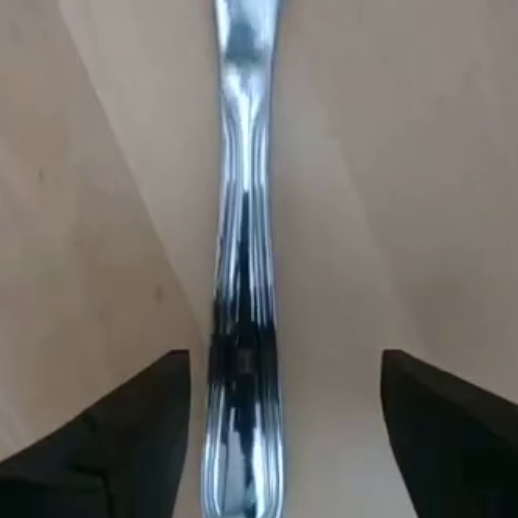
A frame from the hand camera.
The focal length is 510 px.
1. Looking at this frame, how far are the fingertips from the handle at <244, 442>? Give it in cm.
2.5 centimeters
